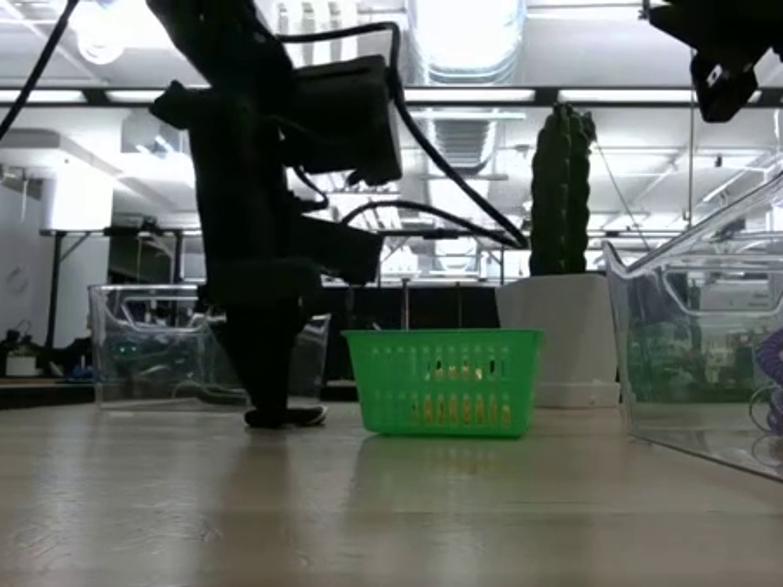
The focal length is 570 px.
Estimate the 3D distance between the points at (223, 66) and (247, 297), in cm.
17.2
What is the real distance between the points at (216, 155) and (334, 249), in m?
0.088
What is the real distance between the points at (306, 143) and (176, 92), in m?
0.090
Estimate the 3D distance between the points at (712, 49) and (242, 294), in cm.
34.3
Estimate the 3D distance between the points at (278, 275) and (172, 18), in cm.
19.0
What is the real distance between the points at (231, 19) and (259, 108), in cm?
5.1
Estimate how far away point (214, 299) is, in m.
0.271
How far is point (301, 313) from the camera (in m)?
0.330
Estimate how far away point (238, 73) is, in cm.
36.6
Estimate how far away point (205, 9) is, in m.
0.336
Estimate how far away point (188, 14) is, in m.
0.336
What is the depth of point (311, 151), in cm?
34.4
